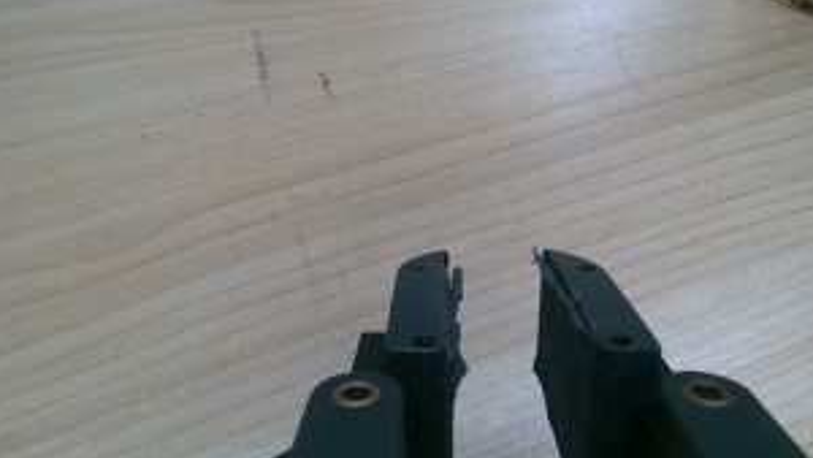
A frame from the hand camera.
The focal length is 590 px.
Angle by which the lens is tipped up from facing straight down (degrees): 36
